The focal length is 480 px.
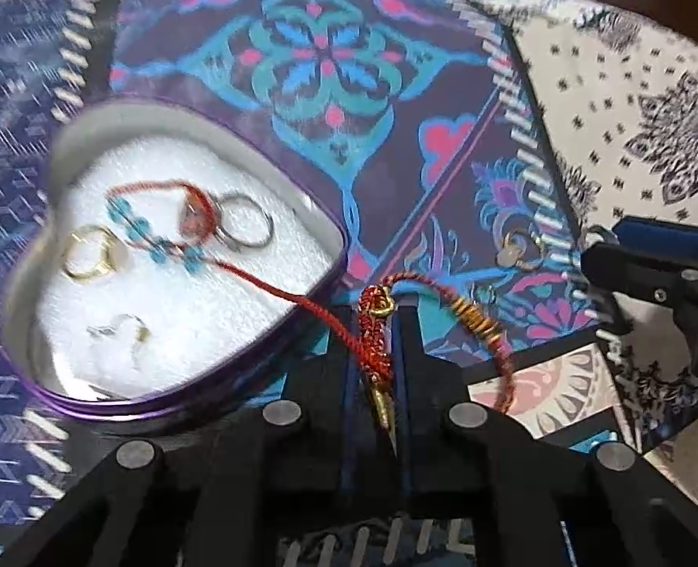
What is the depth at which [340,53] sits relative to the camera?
0.188 meters

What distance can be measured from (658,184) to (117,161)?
0.811ft

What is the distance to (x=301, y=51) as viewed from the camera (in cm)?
18.5

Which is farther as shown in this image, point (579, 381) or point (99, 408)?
point (579, 381)

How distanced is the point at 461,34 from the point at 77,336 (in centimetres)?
21.7

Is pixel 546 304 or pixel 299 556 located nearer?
pixel 299 556

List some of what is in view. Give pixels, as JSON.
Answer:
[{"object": "red cord bracelet", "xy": [464, 312]}]

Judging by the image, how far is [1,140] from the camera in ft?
0.503

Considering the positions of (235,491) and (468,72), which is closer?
(235,491)

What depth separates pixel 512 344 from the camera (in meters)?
0.167

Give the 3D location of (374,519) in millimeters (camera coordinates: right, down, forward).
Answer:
(6, 70, 129)

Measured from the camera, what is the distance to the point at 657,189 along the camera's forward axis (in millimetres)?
206

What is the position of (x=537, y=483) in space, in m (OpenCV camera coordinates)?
(0.028, 0.032, 0.065)

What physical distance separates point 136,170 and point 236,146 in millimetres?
34

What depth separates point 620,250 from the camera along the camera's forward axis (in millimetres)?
155

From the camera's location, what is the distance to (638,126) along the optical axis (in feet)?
0.740

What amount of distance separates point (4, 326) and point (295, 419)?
0.083 meters

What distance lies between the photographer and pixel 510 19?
0.226 m
